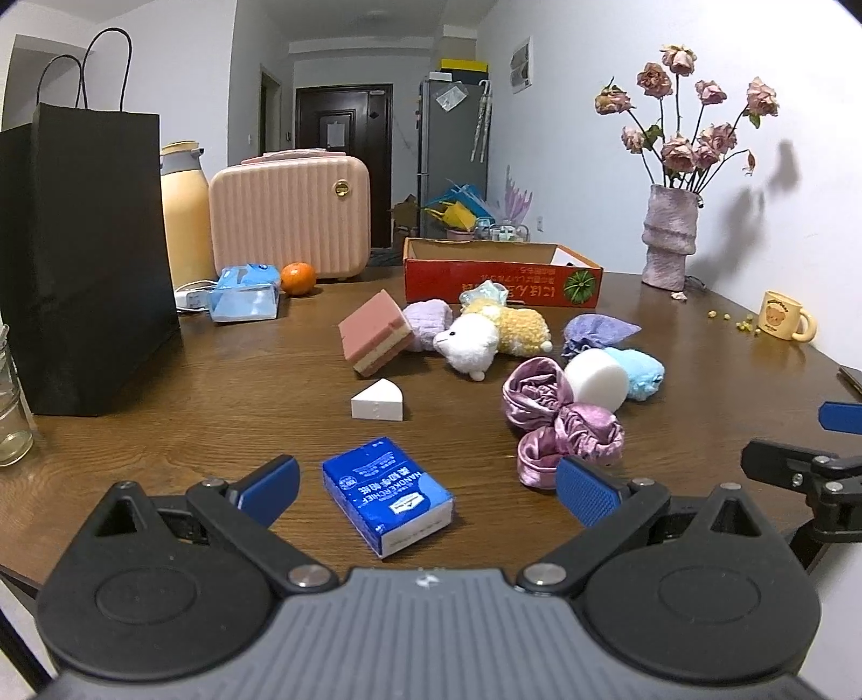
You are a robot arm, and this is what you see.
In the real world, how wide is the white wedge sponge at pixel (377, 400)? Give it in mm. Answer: 44
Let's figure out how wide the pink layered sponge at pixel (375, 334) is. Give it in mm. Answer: 72
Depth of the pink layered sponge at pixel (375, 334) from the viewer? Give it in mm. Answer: 390
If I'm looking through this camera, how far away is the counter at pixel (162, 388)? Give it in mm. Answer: 373
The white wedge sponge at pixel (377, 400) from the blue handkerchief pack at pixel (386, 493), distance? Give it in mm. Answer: 117
